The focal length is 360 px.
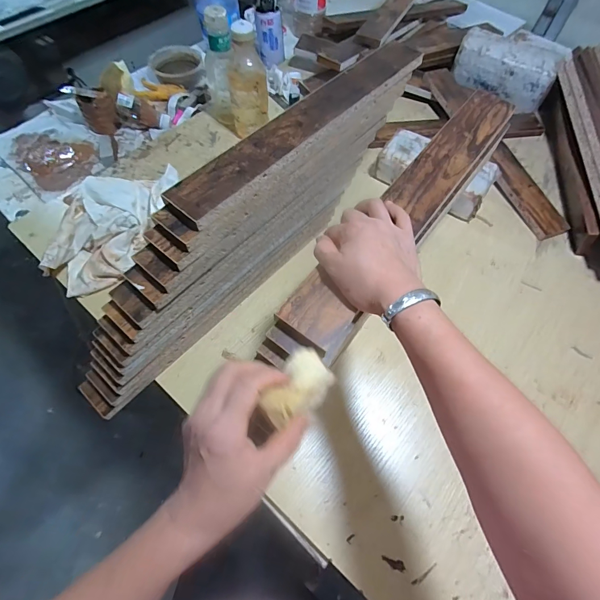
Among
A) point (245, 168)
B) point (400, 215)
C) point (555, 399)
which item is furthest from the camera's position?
point (555, 399)

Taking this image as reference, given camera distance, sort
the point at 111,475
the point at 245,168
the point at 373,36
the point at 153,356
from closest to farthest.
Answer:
the point at 245,168, the point at 153,356, the point at 373,36, the point at 111,475

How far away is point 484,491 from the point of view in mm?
225

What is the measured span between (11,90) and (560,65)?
4.682 ft

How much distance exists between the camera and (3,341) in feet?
4.568

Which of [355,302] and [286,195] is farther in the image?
[286,195]

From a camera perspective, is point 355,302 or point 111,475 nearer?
point 355,302

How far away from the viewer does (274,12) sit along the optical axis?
0.824 meters

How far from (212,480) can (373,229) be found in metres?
0.247

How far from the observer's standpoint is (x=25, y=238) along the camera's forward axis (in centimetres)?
61.9

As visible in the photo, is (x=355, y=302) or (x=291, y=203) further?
(x=291, y=203)

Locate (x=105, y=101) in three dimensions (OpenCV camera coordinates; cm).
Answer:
(-39.0, -39.9, 71.7)

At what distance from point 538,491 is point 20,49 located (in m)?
1.676

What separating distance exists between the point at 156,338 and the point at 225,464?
0.812ft

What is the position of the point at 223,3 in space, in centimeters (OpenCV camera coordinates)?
(-18.4, -71.4, 85.7)

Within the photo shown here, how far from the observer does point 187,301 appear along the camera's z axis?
0.457 meters

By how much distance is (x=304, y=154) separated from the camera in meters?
0.458

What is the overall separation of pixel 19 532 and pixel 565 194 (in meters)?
1.759

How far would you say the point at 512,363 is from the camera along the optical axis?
0.549 metres

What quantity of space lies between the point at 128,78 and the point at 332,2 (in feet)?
2.303

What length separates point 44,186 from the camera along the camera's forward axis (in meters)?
0.677

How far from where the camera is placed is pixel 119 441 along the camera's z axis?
125.0 centimetres

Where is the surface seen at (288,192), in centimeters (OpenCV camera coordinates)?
(-1.6, -14.5, 48.2)
